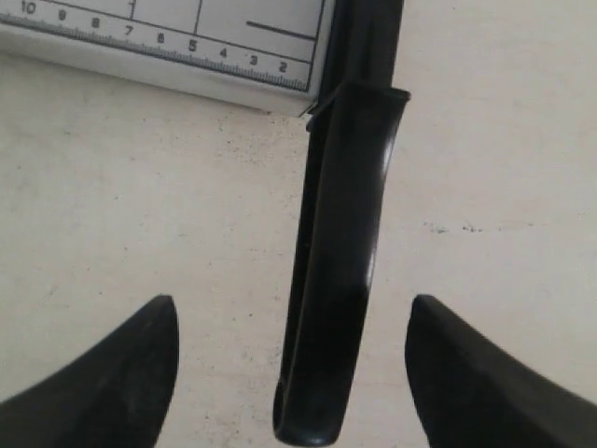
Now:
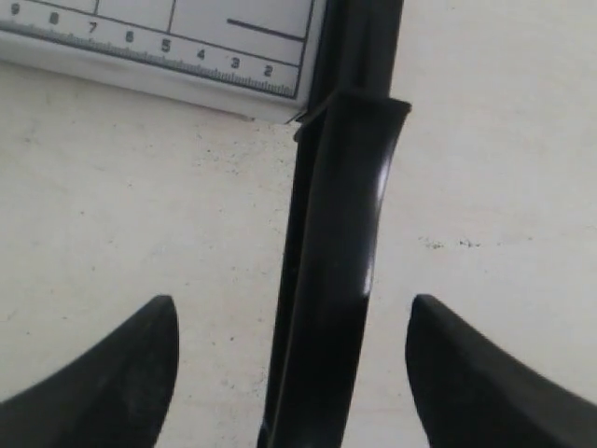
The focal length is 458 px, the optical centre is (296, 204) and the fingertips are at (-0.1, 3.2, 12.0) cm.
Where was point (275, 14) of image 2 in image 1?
[289, 16]
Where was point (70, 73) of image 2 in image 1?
[106, 72]
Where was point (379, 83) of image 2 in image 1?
[382, 74]
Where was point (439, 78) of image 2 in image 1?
[443, 74]
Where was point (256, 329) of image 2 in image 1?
[273, 306]
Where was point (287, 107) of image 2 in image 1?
[300, 100]
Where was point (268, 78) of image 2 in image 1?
[283, 74]
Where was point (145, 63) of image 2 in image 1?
[174, 61]
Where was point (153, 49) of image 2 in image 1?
[181, 48]
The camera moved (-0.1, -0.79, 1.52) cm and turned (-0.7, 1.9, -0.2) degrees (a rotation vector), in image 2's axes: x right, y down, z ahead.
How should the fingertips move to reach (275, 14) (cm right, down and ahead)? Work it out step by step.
In image 1: (289, 16)
Lens distortion: small
Without the rotation = (289, 16) rotated by (0.7, -1.9, 0.2) degrees = (274, 9)
Disparity in y = 9 - 14 = -5 px, too small to triangulate
Depth by eye ~ 14.1 cm
Right of the camera = (x - centre x) * depth / focal length = (275 - 296) * 14.1 / 458 = -0.6 cm
Down from the camera = (y - centre y) * depth / focal length = (14 - 204) * 14.1 / 458 = -5.8 cm
From the fingertips = (right, down, depth) - fingertips = (-0.6, -5.8, 14.1) - (-0.1, 3.2, 12.0) = (-0.5, -9.0, 2.1) cm
Would the fingertips close on that exact spot? no
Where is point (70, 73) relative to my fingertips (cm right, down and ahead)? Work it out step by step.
In image 1: (106, 72)
Lens distortion: small
Without the rotation = (106, 72) rotated by (0.7, -1.9, 0.2) degrees = (88, 63)
Disparity in x = 88 - 70 = 18 px
Pixels from centre = 88 - 296 = -208 px
Depth = (focal length * move right - pixels from centre * move ahead) / disparity = (458 * (-0.1) - (-208) * 1.52) / 18 = (-45.8 - (-316.16)) / 18 = 270.36 / 18 = 15.0 cm
Right of the camera = (x - centre x) * depth / focal length = (70 - 296) * 15.0 / 458 = -7.4 cm
Down from the camera = (y - centre y) * depth / focal length = (73 - 204) * 15.0 / 458 = -4.3 cm
From the fingertips = (right, down, depth) - fingertips = (-7.4, -4.3, 15.0) - (-0.1, 3.2, 12.0) = (-7.3, -7.5, 3.0) cm
Would the fingertips close on that exact spot? no
